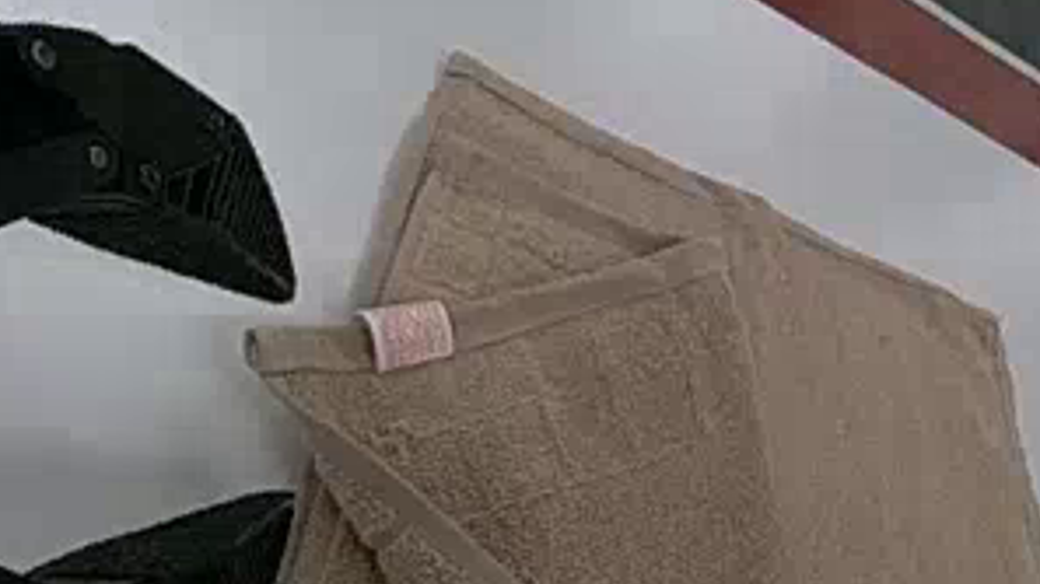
A gripper closing on the small white label located at (414,323) needs an opening of about 2.7 cm.
From the lens, the small white label located at (414,323) is about 24.3 cm away.
